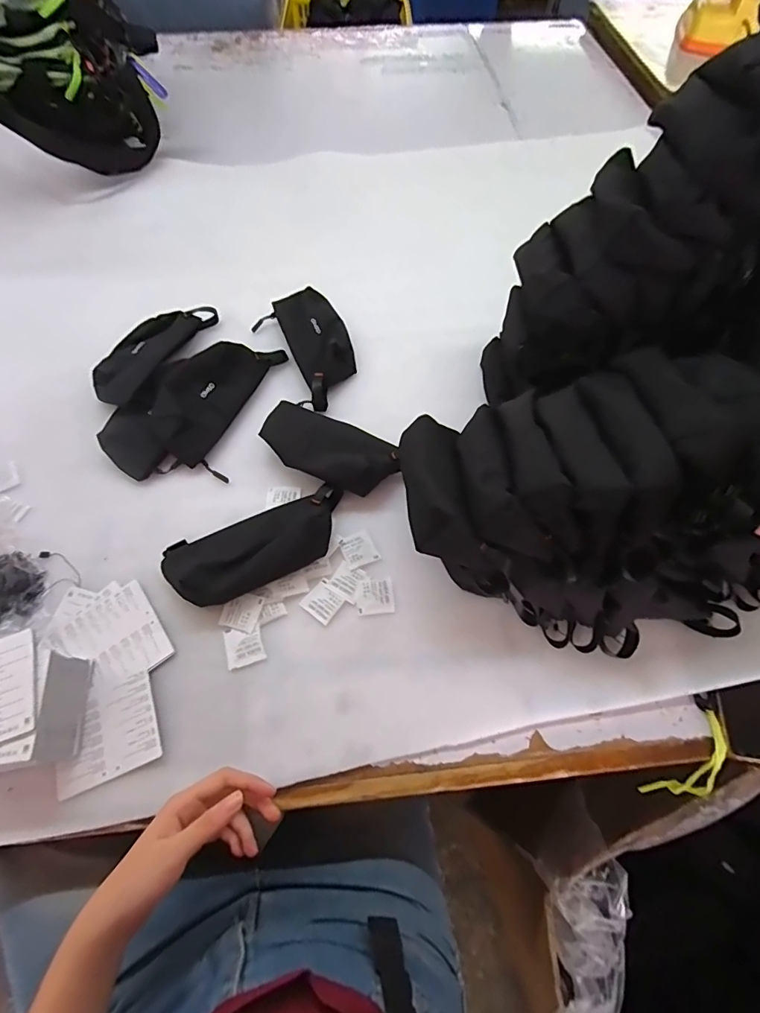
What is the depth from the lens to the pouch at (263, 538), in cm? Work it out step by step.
Edge pixels: (160, 570), (341, 497)
Real size parallel to the image plane ≈ 21.9 cm
Size in the image = √((341 - 160)² + (570 - 497)²) = 195 px
Focal length ≈ 450 px
Depth = focal length · real size / size in the image = 450 · 21.9 / 195 = 50.5 cm
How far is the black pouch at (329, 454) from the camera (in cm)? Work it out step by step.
Edge pixels: (268, 415), (398, 471)
Real size parallel to the image plane ≈ 18.2 cm
Size in the image = √((398 - 268)² + (471 - 415)²) = 142 px
Depth = focal length · real size / size in the image = 450 · 18.2 / 142 = 57.7 cm
